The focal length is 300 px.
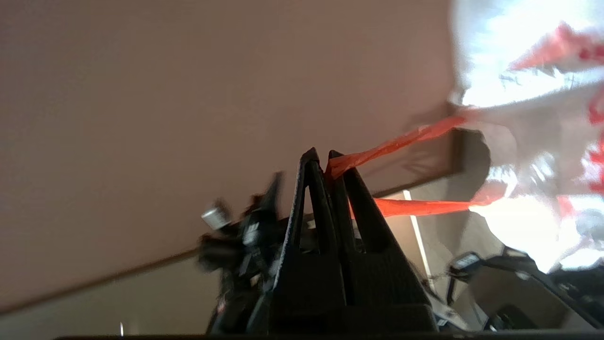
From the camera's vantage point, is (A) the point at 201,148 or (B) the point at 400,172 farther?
(B) the point at 400,172

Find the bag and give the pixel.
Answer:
(528, 94)

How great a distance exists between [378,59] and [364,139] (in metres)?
0.19

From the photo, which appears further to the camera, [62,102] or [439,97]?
[439,97]

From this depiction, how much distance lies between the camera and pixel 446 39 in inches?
28.50

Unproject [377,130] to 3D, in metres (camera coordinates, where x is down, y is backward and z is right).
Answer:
(-0.107, -0.777, 0.195)

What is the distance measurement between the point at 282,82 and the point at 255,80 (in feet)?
0.20

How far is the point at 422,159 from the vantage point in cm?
89.5

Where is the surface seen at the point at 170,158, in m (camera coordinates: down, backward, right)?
(-0.031, -0.695, -0.300)

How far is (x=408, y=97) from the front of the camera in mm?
762

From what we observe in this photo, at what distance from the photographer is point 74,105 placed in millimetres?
602

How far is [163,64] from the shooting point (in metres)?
0.62

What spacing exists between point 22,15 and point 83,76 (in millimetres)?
118

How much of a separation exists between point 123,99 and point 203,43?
0.670 feet

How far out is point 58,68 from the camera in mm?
560

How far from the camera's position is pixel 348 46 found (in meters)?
0.67

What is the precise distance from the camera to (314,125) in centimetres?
73.0
